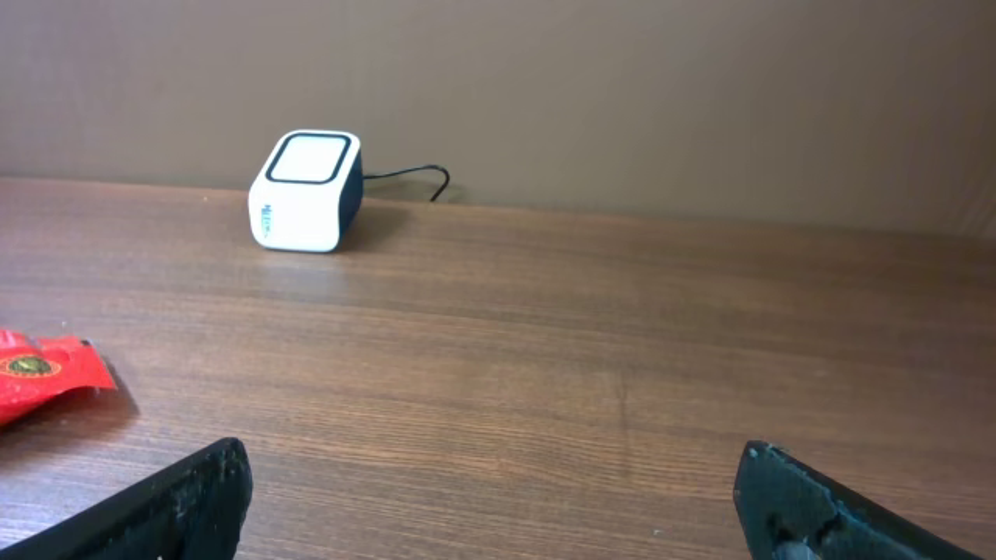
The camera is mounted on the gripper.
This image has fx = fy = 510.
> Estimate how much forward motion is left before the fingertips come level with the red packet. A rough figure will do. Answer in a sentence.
For the fingertips to be even with the red packet, the arm must advance 7 inches.
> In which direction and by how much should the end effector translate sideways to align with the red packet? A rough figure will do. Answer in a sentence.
The arm's lateral step to align the jaws with the red packet is 11 inches left.
